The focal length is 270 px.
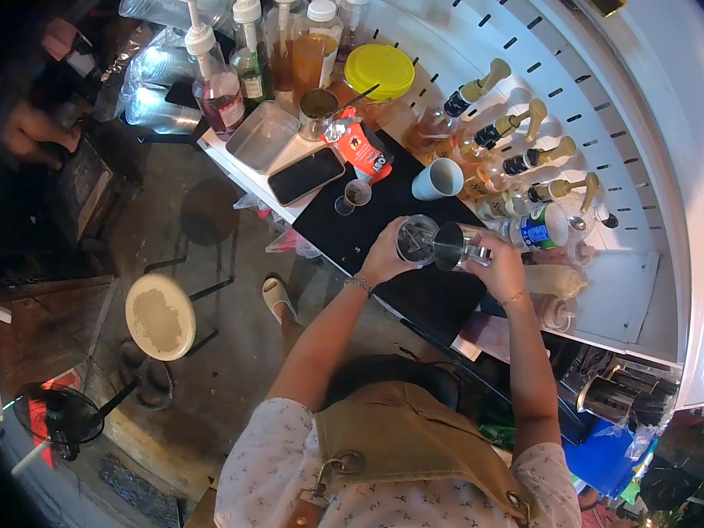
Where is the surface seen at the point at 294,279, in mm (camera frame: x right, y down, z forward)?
(-269, 72, 1249)

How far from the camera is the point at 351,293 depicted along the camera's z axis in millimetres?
441

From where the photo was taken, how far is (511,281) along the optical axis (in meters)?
0.308

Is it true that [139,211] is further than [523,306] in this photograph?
Yes

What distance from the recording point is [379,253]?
1.608ft

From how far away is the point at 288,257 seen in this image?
127.8 cm

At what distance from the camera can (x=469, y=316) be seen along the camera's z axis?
608mm

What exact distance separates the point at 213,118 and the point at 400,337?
1.243 metres

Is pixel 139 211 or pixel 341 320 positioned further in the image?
pixel 139 211

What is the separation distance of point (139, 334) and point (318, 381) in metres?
0.793

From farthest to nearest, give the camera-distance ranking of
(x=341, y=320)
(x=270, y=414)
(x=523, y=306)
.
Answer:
(x=341, y=320) → (x=523, y=306) → (x=270, y=414)

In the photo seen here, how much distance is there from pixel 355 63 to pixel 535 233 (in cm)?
46.7

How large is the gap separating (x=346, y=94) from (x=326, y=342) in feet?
1.494

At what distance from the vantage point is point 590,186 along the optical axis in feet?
0.904

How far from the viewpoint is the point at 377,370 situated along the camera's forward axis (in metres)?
0.474

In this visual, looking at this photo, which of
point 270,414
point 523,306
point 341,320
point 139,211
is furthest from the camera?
point 139,211

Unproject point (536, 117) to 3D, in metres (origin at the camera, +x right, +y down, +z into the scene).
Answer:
(0.239, -0.194, 0.258)

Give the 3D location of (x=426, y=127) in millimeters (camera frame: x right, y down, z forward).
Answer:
(139, -262, 459)

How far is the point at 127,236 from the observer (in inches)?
41.58

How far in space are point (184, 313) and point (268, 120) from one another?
633 mm

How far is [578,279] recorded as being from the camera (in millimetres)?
390

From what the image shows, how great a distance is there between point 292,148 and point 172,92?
0.936 feet
